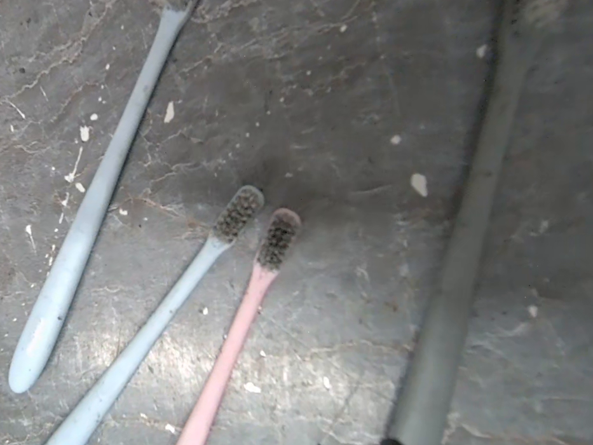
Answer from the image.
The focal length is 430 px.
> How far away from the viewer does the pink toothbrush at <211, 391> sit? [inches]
6.4 in
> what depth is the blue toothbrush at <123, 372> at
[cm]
16.2 cm
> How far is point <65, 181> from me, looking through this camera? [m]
0.157 m
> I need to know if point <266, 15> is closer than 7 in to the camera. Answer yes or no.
Yes
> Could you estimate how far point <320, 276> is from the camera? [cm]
15.7 cm
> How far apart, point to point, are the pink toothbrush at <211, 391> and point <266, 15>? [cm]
12.8 cm
